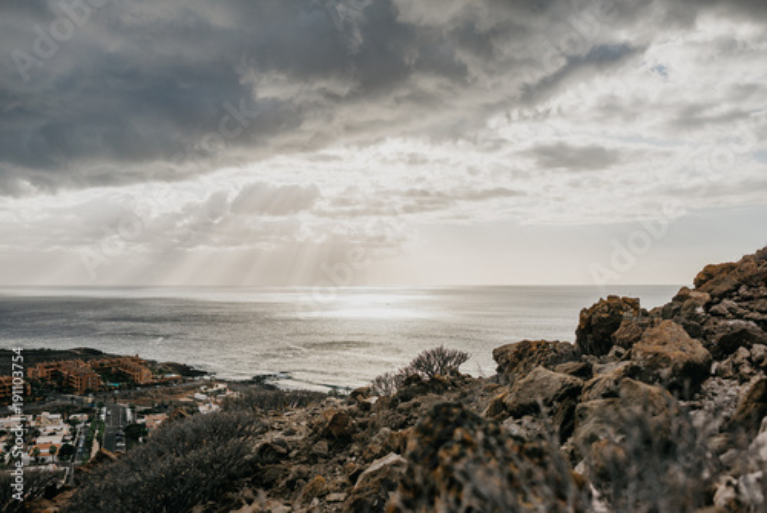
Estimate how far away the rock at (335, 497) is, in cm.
494.1
